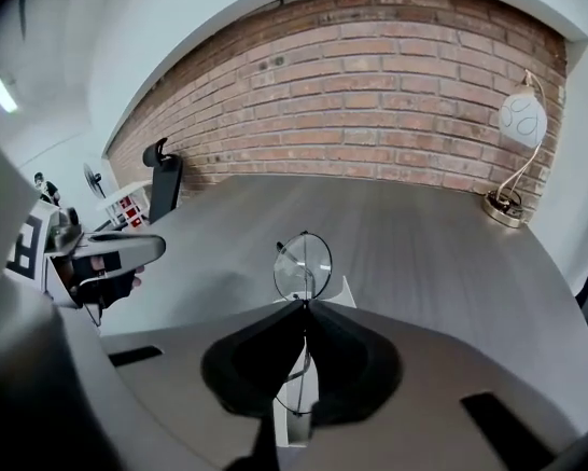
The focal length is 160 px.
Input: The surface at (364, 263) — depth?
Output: 251 mm, roughly.
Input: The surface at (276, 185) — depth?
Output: 572 mm, roughly.
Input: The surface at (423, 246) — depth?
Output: 251 mm, roughly.
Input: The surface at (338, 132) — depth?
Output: 475 mm, roughly.
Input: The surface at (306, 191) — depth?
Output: 498 mm, roughly.
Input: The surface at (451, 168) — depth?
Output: 361 mm, roughly.
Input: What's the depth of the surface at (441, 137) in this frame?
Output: About 329 mm.
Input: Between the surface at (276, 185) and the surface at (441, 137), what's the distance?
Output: Around 575 mm.
